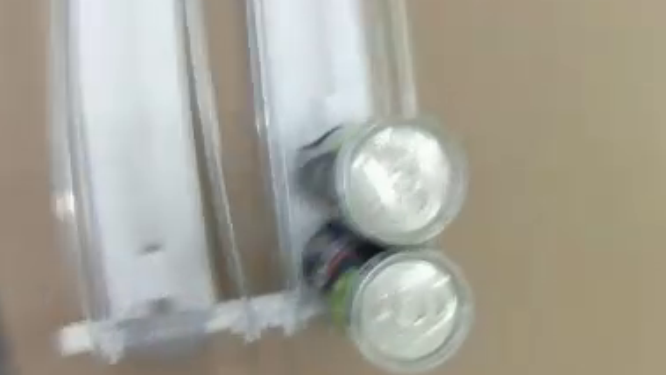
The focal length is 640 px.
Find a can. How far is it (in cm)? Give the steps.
Location: (390, 175)
Opposite edges: (378, 121), (388, 244)
Span in pixels = sqrt((388 - 378)^2 + (244 - 121)^2) = 123 px
Physical span: about 5.1 cm
Depth = focal length * physical span / span in pixels = 640 * 5.1 / 123 = 26.5 cm
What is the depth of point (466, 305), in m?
0.28
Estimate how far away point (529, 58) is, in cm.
44.3
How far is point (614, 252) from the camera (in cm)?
47.5
